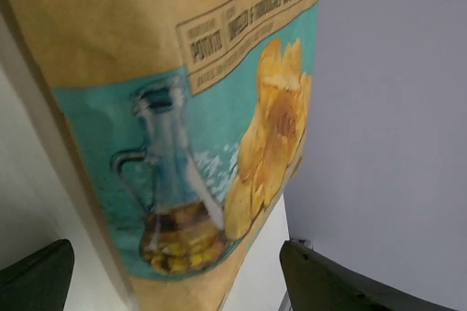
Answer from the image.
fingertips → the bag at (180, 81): 70 mm
